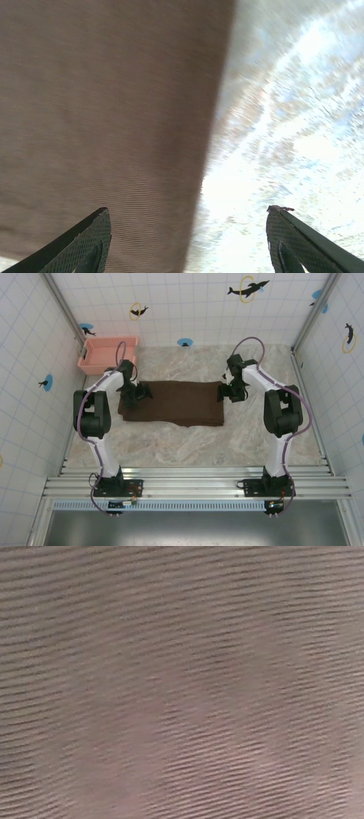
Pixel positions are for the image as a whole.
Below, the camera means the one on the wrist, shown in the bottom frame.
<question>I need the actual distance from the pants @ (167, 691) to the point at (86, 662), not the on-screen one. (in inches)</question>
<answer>About 0.6 in, straight-line.</answer>
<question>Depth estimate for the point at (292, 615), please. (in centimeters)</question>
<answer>It's roughly 9.9 cm from the lens.</answer>
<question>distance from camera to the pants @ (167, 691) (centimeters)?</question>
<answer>Around 9.4 cm.</answer>
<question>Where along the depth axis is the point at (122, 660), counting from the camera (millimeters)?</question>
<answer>Roughly 90 mm from the viewpoint.</answer>
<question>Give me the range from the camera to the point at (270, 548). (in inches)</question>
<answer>3.7 in from the camera.</answer>
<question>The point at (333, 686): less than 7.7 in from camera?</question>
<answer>yes</answer>
